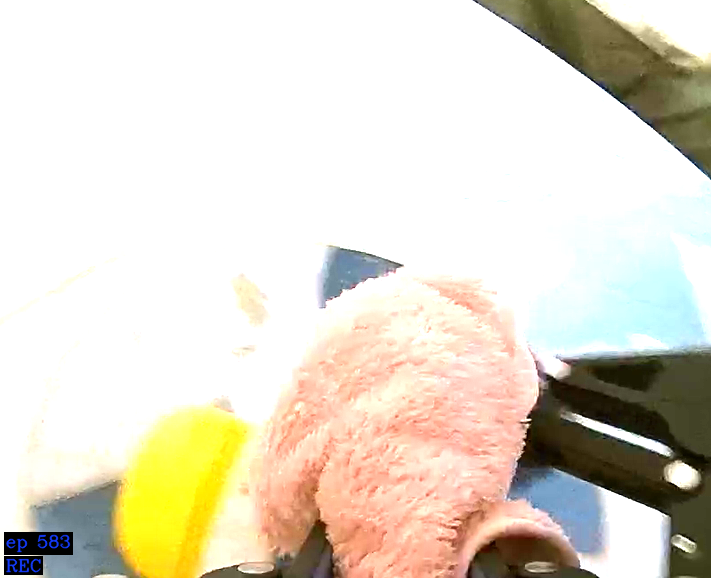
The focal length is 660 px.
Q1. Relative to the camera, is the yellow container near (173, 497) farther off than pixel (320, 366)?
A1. yes

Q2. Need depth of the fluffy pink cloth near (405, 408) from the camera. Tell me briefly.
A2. Maybe 13.3cm.

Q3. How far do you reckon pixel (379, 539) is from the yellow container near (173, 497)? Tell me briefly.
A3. Straight line: 9.1cm.

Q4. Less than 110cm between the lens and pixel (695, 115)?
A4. yes

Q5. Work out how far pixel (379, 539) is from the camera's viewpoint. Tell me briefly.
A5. 11.6cm or so.

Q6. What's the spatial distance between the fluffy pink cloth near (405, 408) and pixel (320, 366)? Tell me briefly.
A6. Best guess: 2.3cm.

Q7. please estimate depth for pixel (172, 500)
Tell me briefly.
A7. Around 18.4cm.

